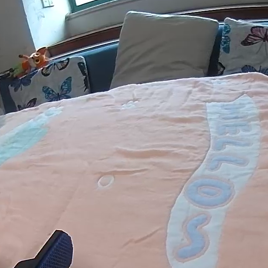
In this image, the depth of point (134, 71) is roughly 51.6 in.
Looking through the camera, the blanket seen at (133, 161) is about 15.2 in away.
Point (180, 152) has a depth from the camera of 14.8 in.
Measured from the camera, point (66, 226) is 11.8 in away.
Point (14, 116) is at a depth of 32.6 in.
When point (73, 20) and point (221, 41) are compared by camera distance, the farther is point (73, 20).
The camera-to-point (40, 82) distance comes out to 59.3 in.
